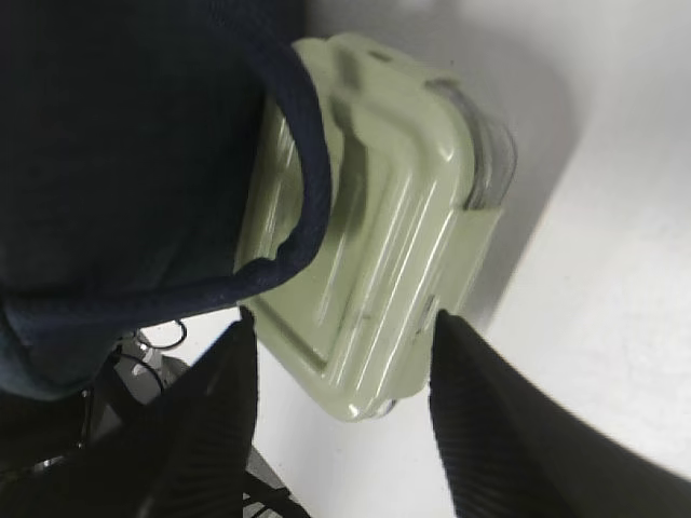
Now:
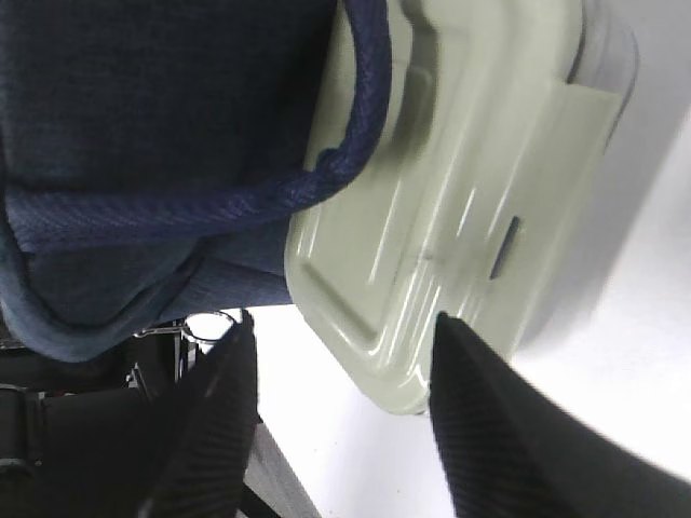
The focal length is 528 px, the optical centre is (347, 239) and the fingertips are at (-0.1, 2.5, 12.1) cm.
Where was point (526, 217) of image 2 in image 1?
[437, 294]
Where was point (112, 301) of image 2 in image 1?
[96, 361]
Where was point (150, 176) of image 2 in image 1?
[122, 259]
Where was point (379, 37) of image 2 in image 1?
[321, 161]
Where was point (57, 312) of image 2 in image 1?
[53, 380]
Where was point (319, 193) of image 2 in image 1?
[280, 280]
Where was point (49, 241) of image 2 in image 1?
[47, 336]
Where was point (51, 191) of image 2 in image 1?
[48, 300]
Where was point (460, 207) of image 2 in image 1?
[390, 285]
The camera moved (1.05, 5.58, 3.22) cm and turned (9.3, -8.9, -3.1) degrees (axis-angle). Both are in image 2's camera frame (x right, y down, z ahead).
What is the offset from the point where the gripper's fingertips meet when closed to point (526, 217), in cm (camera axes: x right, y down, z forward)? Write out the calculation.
Same point in image 1: (437, 294)
Lens distortion: small
With the camera's turn undone = (437, 294) rotated by (-9.3, 8.9, 3.1) degrees = (523, 395)
Parallax in y = 395 − 217 = 178 px
Pixels from centre = 395 − 239 = 156 px
Depth = (focal length × move down − pixels from centre × move ahead) ÷ parallax = (528 × 5.58 − 156 × 3.22) ÷ 178 = (2946.24 − 502.32) ÷ 178 = 2443.92 ÷ 178 = 13.7 cm
Right of the camera = (x − centre x) × depth ÷ focal length = (526 − 347) × 13.7 ÷ 528 = 4.6 cm
Down from the camera = (y − centre y) × depth ÷ focal length = (217 − 239) × 13.7 ÷ 528 = -0.6 cm
Offset = (right, down, depth) − fingertips = (4.6, -0.6, 13.7) − (-0.1, 2.5, 12.1) = (4.7, -3.1, 1.6) cm
Between the fingers? no
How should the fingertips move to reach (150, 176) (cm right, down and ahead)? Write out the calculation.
Same point in image 1: (122, 259)
Lens distortion: small
With the camera's turn undone = (122, 259) rotated by (-9.3, 8.9, 3.1) degrees = (208, 333)
Parallax in y = 333 − 176 = 157 px
Pixels from centre = 333 − 239 = 94 px
Depth = (focal length × move down − pixels from centre × move ahead) ÷ parallax = (528 × 5.58 − 94 × 3.22) ÷ 157 = (2946.24 − 302.68) ÷ 157 = 2643.56 ÷ 157 = 16.8 cm
Right of the camera = (x − centre x) × depth ÷ focal length = (150 − 347) × 16.8 ÷ 528 = -6.3 cm
Down from the camera = (y − centre y) × depth ÷ focal length = (176 − 239) × 16.8 ÷ 528 = -2.0 cm
Offset = (right, down, depth) − fingertips = (-6.3, -2.0, 16.8) − (-0.1, 2.5, 12.1) = (-6.2, -4.5, 4.7) cm
Between the fingers? no
